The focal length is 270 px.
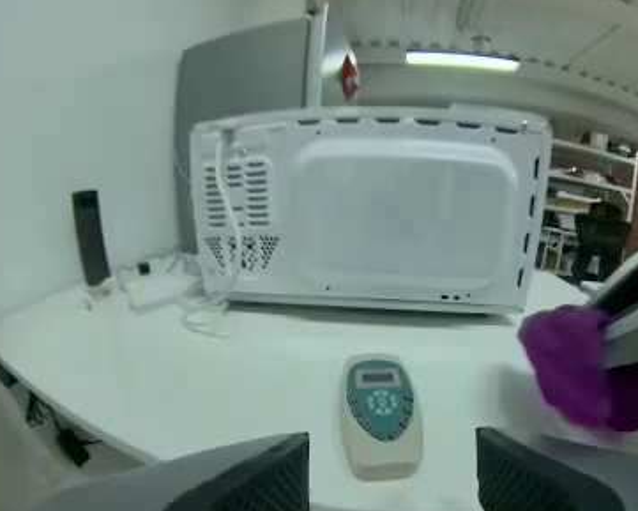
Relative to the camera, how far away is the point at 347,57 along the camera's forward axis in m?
0.939

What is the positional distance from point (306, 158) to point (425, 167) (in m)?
0.130

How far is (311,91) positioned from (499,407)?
0.885 m

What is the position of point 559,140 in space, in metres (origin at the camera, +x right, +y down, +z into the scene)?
(2.989, -1.701, 2.535)

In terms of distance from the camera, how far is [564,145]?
2.518 metres

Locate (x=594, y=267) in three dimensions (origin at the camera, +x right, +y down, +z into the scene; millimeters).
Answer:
(2578, 7, 1688)

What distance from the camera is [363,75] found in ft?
11.101

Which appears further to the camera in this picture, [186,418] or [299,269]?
[299,269]

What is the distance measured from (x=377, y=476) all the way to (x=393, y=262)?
0.751 ft

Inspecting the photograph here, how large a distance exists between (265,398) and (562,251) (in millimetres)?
3689

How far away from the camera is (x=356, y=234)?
0.311 m

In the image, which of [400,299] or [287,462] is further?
[400,299]

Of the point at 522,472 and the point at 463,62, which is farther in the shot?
the point at 463,62

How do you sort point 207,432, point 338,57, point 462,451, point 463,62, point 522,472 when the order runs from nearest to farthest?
1. point 522,472
2. point 462,451
3. point 207,432
4. point 338,57
5. point 463,62

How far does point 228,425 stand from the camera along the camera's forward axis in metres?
0.188

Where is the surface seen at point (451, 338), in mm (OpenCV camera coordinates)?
(156, 99, 281)

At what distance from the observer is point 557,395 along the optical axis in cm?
11.3

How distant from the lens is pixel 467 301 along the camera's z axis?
0.982 ft

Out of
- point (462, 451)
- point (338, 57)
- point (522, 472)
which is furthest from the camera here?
point (338, 57)

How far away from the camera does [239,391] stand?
229 millimetres

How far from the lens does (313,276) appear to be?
1.146 ft

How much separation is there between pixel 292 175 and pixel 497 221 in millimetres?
239

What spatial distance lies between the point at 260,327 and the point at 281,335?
0.038 m
